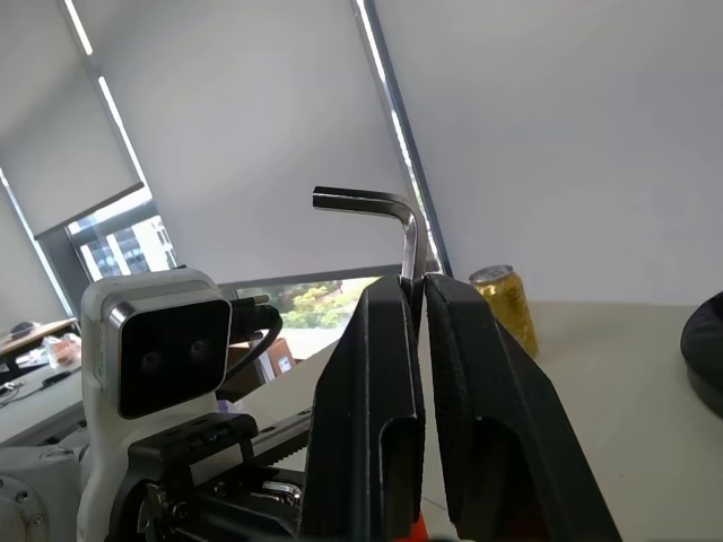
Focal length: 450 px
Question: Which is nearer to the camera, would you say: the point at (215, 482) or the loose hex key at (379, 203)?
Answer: the loose hex key at (379, 203)

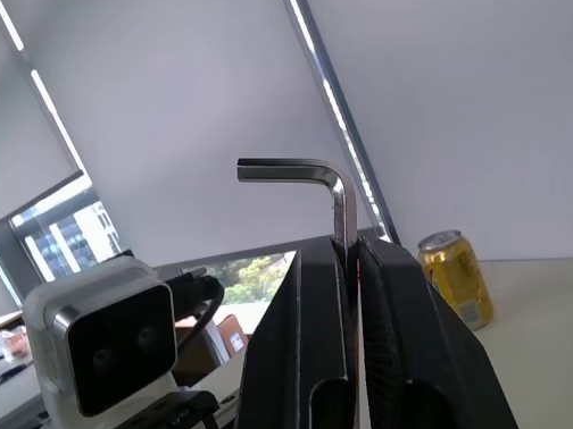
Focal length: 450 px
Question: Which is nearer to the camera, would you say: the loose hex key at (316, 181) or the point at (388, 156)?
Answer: the loose hex key at (316, 181)

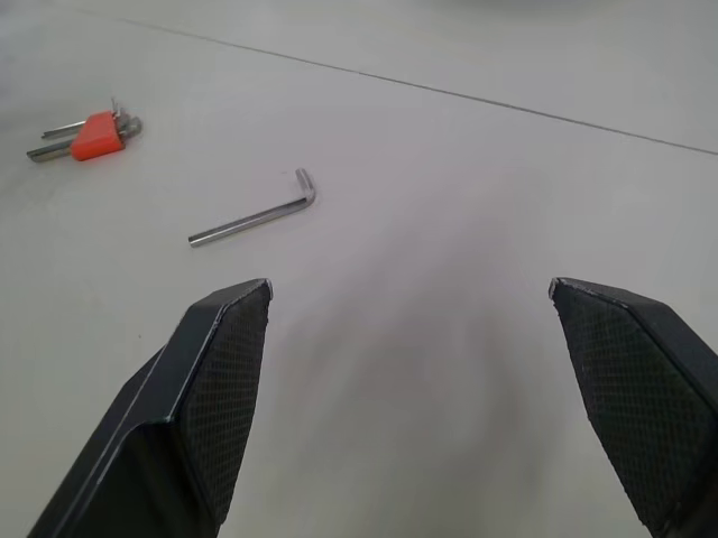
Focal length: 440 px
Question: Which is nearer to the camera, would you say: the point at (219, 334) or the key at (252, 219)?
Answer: the point at (219, 334)

